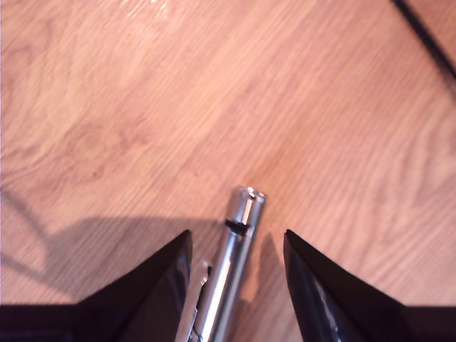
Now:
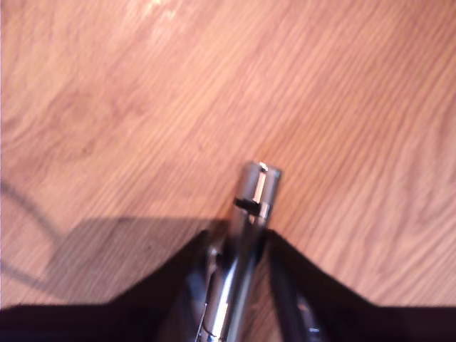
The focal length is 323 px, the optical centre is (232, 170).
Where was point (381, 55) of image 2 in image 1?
[354, 98]
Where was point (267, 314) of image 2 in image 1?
[250, 320]
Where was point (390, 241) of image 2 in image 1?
[358, 257]
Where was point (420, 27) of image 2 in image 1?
[389, 74]
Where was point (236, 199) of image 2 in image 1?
[226, 219]
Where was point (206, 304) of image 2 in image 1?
[197, 310]
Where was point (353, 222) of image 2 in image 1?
[327, 240]
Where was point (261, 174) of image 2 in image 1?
[248, 200]
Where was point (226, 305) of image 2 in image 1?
[215, 311]
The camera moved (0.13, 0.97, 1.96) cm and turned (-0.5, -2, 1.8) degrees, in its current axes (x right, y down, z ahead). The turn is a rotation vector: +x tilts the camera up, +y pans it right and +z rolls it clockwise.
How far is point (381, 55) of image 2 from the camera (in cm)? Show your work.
In image 1: (354, 98)
Lens distortion: small
Without the rotation = (354, 98) rotated by (0.5, 2, -1.8) degrees = (365, 90)
Shift in y = 90 − 55 = 35 px
Pixels from centre = 90 − 170 = -80 px
Depth = (focal length × move down − pixels from centre × move ahead) / shift = (323 × 0.97 − (-80) × 1.96) / 35 = (313.31 − (-156.8)) / 35 = 470.11 / 35 = 13.4 cm
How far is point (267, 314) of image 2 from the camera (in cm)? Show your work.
In image 1: (250, 320)
Lens distortion: small
Without the rotation = (250, 320) rotated by (0.5, 2, -1.8) degrees = (266, 316)
Shift in y = 316 − 314 = 2 px, too small to triangulate
Depth by eye ≈ 14.9 cm
